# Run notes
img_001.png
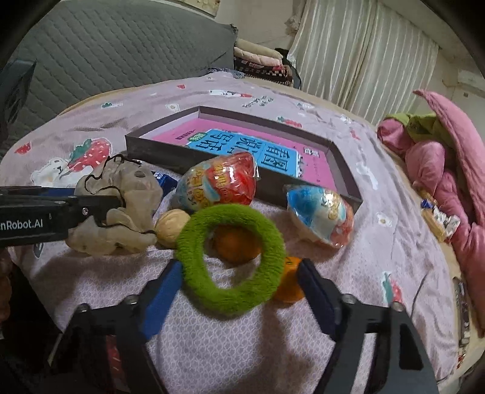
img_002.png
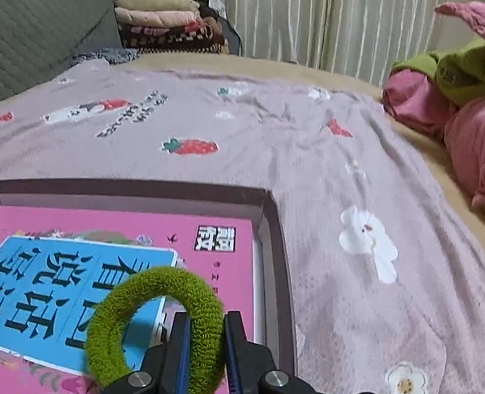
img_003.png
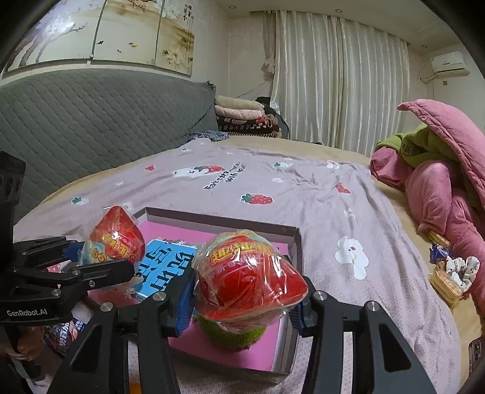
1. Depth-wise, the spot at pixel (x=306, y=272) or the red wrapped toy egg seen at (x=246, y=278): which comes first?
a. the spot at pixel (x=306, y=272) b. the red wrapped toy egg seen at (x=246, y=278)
b
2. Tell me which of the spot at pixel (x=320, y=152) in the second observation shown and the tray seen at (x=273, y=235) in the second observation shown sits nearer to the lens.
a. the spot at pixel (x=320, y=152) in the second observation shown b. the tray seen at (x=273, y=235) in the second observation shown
b
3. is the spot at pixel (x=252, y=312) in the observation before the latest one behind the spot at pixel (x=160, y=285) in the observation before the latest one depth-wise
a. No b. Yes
b
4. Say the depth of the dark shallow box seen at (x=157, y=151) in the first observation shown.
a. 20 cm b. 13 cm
a
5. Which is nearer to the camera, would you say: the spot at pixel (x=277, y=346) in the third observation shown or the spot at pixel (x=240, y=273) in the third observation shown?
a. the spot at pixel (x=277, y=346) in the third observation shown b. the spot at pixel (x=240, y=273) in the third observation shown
b
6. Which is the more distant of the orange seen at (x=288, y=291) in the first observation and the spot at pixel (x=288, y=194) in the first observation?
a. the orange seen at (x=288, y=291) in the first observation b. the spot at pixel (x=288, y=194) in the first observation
b
